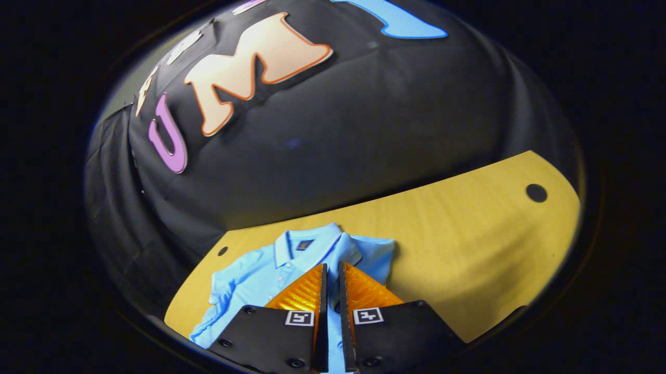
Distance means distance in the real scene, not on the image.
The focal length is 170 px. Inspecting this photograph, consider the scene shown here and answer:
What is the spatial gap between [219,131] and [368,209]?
39.7 cm

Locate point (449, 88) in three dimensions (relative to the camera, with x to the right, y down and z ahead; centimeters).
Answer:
(22.0, -22.4, 19.5)

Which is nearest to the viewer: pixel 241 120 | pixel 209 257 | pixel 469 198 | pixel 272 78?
pixel 469 198

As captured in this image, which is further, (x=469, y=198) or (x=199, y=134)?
(x=199, y=134)

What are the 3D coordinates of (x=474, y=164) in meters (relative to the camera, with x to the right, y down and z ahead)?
(0.315, -0.069, 0.266)

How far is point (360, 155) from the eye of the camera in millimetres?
302

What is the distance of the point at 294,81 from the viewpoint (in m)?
0.237

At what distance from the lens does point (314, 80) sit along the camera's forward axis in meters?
0.233

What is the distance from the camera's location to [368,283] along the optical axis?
3.68 inches

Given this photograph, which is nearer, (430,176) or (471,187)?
(471,187)

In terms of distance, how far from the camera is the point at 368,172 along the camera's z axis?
1.046 ft

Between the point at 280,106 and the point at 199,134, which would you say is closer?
the point at 280,106

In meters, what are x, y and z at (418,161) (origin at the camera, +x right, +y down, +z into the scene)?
(0.166, -0.066, 0.290)

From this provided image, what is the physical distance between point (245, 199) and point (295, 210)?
0.147m

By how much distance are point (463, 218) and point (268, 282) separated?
14.09 inches

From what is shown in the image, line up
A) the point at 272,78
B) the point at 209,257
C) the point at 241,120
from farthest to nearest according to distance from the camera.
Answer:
the point at 209,257
the point at 241,120
the point at 272,78

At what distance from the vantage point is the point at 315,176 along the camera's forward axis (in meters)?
0.341

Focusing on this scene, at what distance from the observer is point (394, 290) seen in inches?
6.17

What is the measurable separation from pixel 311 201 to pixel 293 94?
0.263 metres

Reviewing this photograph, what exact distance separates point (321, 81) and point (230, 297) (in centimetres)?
51.7

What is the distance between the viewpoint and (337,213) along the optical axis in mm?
363

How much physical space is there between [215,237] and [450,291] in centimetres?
77.8

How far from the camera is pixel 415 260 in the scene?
0.179 meters
